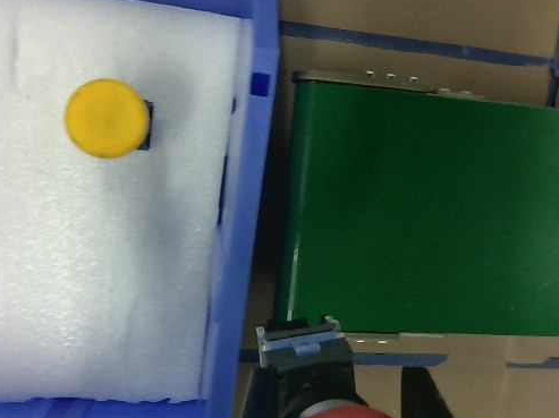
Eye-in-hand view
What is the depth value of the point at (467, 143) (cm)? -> 32.4 cm
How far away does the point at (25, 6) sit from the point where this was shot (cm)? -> 32.1 cm
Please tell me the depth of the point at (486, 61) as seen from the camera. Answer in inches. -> 15.7 in
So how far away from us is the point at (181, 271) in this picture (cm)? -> 34.5 cm
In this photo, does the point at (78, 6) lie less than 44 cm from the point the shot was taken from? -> yes
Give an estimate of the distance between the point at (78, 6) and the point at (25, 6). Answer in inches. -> 1.2 in
